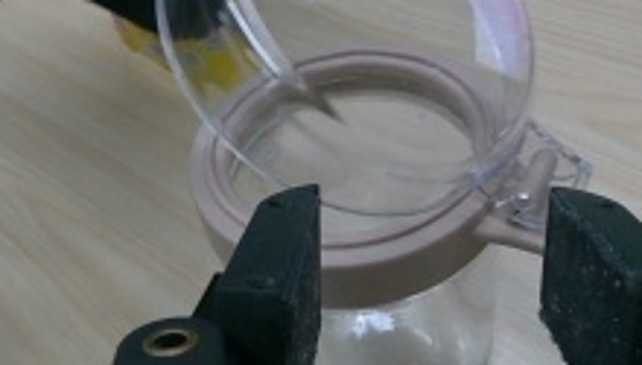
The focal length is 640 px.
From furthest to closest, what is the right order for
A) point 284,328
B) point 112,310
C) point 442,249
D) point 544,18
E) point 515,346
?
point 544,18
point 112,310
point 515,346
point 442,249
point 284,328

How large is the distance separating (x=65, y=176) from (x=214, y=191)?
17.6cm

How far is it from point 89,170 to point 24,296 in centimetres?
6.9

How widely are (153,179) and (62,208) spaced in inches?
1.58

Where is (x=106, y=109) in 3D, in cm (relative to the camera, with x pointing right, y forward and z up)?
(-10.8, 33.6, 3.7)

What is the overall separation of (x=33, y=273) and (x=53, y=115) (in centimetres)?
10.5

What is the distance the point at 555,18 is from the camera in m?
0.336

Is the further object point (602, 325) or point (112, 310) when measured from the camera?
point (112, 310)

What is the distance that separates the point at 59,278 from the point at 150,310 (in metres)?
0.045

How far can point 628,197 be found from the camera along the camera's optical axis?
0.807 feet

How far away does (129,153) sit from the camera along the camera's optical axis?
1.013 feet

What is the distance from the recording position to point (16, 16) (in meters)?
0.419

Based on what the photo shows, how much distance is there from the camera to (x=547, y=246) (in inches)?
3.90

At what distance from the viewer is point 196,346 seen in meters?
0.068

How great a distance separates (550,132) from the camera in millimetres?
278

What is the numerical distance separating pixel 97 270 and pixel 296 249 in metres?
0.202

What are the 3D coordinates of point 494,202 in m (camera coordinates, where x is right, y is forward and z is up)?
(0.038, 0.134, -0.004)

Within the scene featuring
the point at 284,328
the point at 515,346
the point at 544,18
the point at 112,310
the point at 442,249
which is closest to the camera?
the point at 284,328

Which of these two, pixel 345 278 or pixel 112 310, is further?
pixel 112 310

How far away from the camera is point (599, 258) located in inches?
3.12

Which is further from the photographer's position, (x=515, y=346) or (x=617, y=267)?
(x=515, y=346)

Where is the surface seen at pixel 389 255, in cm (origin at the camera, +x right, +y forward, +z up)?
(1.5, 13.2, -1.5)

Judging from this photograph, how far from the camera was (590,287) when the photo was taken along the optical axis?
0.268 feet
